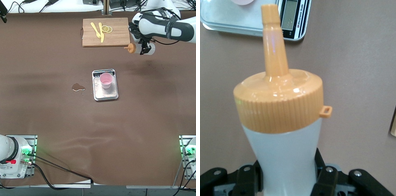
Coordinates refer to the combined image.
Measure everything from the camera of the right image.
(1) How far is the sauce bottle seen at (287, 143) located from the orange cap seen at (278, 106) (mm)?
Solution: 24 millimetres.
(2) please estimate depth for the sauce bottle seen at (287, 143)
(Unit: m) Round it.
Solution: 0.08 metres.
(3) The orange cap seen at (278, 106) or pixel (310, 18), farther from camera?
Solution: Pixel (310, 18).
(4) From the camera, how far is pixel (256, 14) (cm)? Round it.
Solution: 27 centimetres.
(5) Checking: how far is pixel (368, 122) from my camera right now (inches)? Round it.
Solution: 11 inches.
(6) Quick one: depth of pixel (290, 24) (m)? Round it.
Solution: 0.28 metres.
